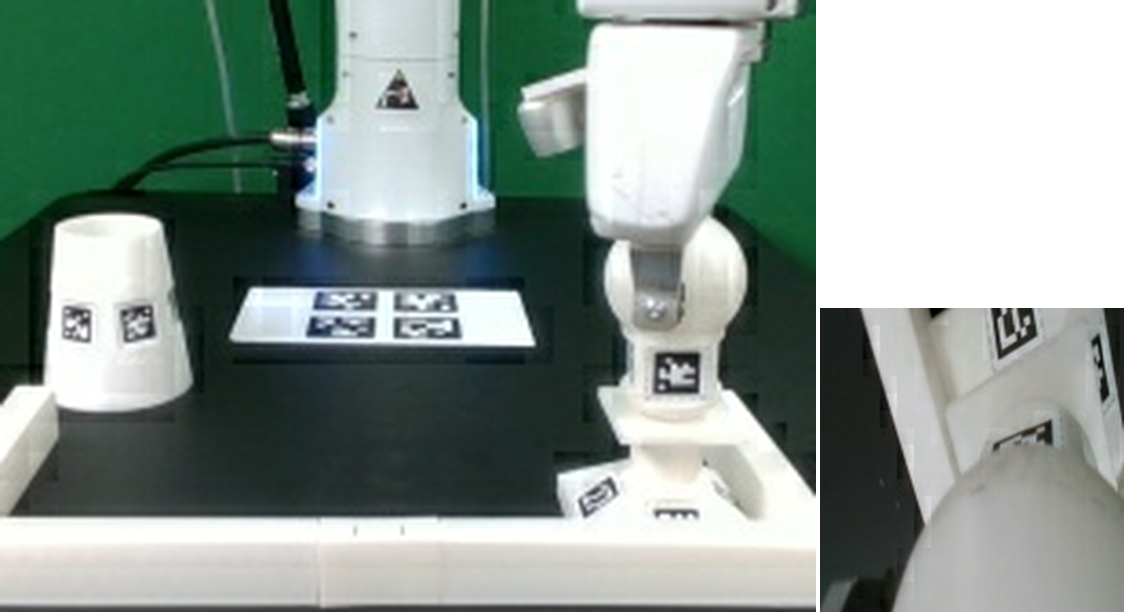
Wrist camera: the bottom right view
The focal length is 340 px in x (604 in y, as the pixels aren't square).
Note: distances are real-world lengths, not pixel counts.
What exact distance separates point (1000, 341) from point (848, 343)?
87 millimetres

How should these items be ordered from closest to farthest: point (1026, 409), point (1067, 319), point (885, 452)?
point (1026, 409) → point (1067, 319) → point (885, 452)

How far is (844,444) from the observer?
207mm

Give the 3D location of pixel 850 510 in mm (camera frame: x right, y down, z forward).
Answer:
(-74, 17, 218)

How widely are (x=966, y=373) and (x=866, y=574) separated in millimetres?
106

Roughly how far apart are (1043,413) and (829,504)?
15.6 centimetres

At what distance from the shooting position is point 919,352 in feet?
0.517

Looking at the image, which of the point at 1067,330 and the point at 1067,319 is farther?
the point at 1067,319

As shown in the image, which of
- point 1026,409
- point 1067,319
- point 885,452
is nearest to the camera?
point 1026,409

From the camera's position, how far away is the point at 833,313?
190mm

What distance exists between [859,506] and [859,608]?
0.463 feet

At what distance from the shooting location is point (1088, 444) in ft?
0.394

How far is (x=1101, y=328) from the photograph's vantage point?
16.5 centimetres

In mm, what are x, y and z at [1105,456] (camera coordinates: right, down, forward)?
(51, -1, 126)

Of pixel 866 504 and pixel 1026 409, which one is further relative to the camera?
pixel 866 504

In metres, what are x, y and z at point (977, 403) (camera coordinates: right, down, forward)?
(0.002, -0.012, 0.128)

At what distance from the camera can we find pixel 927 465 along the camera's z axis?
0.553 feet

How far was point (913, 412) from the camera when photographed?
0.163 m

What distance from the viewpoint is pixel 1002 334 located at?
0.163 meters

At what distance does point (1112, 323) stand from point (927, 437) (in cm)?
10.2

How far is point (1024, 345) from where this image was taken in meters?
0.159

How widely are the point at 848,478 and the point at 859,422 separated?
0.073ft
